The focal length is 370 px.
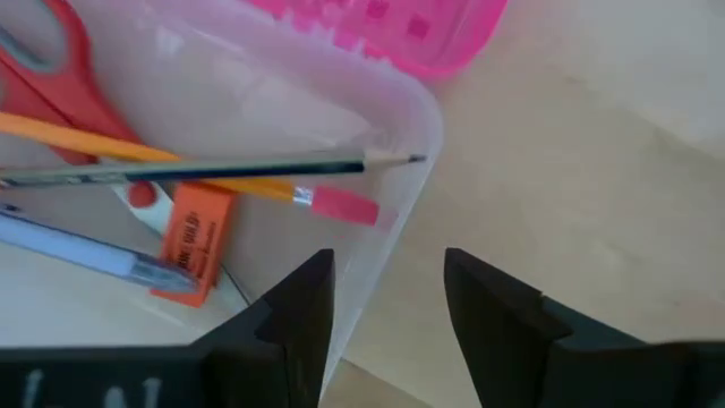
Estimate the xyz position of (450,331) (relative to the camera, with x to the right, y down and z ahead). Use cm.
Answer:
(3.6, 5.1, 14.4)

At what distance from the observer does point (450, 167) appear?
0.139 m

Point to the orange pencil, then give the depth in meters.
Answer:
[171,160], 0.132 meters

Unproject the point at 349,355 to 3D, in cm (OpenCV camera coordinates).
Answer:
(-0.4, 6.1, 14.5)

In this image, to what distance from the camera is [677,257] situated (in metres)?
0.138

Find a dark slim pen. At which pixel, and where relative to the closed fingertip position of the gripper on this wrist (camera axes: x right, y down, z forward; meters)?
(216,170), offset (-0.062, -0.030, 0.022)

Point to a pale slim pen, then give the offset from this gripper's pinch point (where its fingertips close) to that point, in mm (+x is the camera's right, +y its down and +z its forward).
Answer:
(85,255), offset (-107, 0, 18)

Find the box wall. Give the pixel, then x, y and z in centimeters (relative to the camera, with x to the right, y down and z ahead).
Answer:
(385, 239), at (1.0, 1.4, 14.1)

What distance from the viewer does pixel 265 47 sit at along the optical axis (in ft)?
0.460

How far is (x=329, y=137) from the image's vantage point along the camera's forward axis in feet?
0.462

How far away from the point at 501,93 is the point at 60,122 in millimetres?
166

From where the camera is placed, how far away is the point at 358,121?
0.140 metres

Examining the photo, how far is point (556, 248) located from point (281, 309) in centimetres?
11.8

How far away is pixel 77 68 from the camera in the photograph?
5.30 inches

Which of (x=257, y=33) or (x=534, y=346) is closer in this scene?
(x=534, y=346)

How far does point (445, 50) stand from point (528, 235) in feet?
0.253

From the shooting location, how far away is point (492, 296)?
77mm

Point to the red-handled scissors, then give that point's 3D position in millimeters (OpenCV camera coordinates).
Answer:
[62, 68], at (-110, -50, 133)

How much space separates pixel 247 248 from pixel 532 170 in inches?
4.55

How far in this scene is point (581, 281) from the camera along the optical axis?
14.1cm

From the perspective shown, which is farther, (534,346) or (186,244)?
(186,244)
